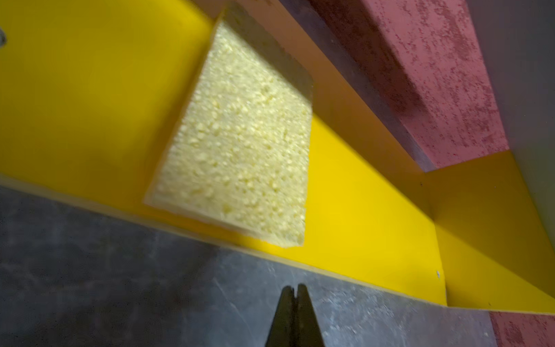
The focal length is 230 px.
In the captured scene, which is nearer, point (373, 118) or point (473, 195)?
point (373, 118)

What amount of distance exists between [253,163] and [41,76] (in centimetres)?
7.9

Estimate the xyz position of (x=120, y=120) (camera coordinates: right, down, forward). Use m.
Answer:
(-0.061, -0.020, 0.095)

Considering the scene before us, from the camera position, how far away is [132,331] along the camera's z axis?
0.092 m

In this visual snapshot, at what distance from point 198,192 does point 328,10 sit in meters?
0.330

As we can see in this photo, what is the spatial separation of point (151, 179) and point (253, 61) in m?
0.081

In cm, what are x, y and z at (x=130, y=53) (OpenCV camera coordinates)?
(-6.3, -4.9, 10.3)

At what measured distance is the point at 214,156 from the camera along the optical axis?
0.100 meters

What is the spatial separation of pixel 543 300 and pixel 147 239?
1.324 ft

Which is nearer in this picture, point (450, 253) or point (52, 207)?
point (52, 207)

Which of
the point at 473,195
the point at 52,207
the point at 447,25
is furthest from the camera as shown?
the point at 473,195

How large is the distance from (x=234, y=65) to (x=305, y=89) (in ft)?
0.197

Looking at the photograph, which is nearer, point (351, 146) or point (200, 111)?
point (200, 111)

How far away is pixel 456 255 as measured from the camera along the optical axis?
0.322 m

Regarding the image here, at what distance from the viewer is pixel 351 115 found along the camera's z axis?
0.241 metres

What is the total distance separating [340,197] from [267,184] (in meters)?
0.091

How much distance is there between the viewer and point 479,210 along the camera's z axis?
0.315 meters

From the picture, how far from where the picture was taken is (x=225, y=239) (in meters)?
0.125

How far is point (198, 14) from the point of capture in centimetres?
13.4

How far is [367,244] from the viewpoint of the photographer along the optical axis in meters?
0.199

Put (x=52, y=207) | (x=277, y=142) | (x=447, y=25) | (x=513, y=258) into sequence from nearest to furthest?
(x=52, y=207)
(x=277, y=142)
(x=513, y=258)
(x=447, y=25)

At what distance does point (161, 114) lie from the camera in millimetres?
106

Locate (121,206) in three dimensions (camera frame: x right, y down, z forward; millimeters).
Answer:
(-57, 11, 89)
